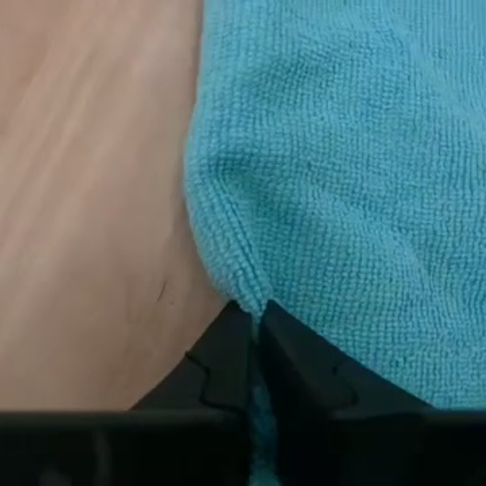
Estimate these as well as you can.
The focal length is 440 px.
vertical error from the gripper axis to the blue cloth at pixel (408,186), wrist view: up 3.1 cm
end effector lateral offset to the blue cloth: right 4.1 cm
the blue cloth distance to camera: 11.4 cm
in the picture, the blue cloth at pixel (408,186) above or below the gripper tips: above
